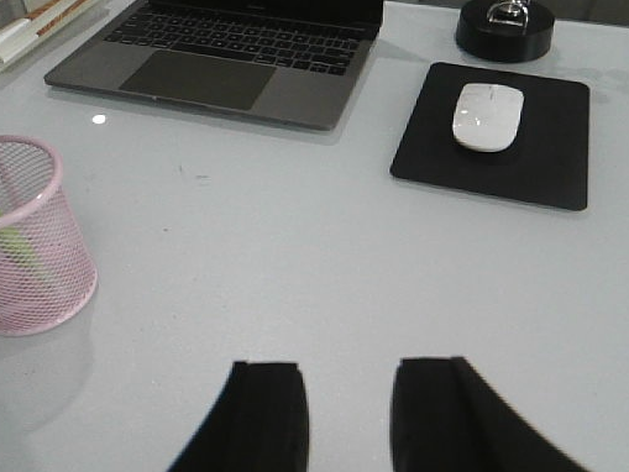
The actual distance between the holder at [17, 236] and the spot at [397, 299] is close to 0.24 metres.
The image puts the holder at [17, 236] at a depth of 0.36 metres.
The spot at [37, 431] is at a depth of 0.36 metres.
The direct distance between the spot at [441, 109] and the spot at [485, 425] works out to 0.54 metres.
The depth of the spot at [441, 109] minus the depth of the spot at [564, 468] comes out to 0.52 metres.
